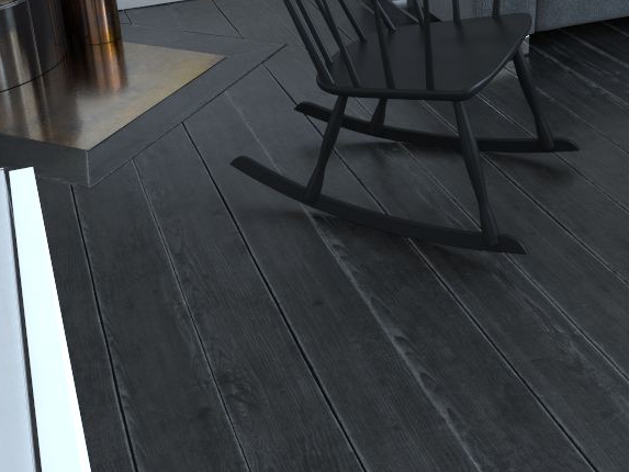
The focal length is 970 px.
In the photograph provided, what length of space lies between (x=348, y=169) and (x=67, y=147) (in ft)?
2.65

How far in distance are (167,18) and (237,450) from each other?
2307 millimetres

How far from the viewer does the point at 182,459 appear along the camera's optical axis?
169 centimetres

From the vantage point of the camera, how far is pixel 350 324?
6.46ft

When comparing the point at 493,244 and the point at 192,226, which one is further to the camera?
the point at 192,226

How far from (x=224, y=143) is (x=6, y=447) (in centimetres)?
751

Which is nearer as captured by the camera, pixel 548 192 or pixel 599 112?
pixel 548 192

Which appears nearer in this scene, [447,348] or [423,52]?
[447,348]

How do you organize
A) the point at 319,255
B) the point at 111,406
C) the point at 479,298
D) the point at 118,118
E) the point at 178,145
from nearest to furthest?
the point at 111,406
the point at 479,298
the point at 319,255
the point at 178,145
the point at 118,118

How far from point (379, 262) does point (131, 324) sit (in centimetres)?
54

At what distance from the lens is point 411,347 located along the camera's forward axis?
1899mm

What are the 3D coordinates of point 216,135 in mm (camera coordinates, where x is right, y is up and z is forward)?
(-276, 283, 2729)

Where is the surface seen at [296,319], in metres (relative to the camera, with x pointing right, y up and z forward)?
(-0.03, -0.16, 1.99)

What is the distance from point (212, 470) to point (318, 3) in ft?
3.81

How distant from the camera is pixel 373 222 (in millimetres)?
2256

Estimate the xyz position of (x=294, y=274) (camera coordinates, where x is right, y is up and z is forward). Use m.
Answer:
(-0.04, -0.08, 2.12)

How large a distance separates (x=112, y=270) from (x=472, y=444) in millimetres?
910

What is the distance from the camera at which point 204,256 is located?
7.24ft

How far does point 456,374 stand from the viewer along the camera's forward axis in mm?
1825

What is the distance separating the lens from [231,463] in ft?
5.49

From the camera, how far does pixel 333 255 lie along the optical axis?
7.16ft

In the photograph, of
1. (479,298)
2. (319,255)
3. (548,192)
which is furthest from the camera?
(548,192)

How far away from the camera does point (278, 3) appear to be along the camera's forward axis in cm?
371
